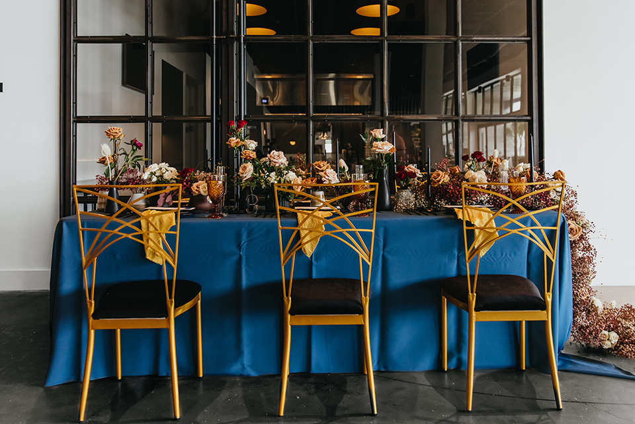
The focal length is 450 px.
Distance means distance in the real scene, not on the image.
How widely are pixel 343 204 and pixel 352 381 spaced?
3.47ft

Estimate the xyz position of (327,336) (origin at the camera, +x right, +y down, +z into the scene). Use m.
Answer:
(0.05, 0.64, 2.34)

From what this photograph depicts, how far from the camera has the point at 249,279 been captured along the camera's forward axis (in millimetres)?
2312

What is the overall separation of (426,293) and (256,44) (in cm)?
235

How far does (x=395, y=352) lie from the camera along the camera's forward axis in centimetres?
235

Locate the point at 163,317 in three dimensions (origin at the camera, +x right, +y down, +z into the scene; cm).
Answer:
(-64, 44, 190)

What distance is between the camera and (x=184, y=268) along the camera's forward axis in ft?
7.57

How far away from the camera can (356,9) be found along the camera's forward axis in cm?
362

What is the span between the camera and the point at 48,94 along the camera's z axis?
12.3 feet

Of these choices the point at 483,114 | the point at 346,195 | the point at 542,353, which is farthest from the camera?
the point at 483,114

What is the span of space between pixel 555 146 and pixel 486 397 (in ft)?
8.04

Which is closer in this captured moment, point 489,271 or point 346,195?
point 346,195

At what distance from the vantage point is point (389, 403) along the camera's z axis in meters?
2.05

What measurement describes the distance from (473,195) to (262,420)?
1.66 meters

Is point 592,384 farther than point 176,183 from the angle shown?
No

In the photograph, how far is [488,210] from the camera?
6.85 ft

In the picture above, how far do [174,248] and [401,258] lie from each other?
1152 millimetres

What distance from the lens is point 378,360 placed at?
2.36 m

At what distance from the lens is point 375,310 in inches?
92.4

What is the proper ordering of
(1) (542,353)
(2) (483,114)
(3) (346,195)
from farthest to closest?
(2) (483,114)
(1) (542,353)
(3) (346,195)

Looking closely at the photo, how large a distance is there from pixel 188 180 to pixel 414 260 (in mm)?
1425

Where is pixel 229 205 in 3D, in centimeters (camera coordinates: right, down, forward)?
(-66, -5, 340)
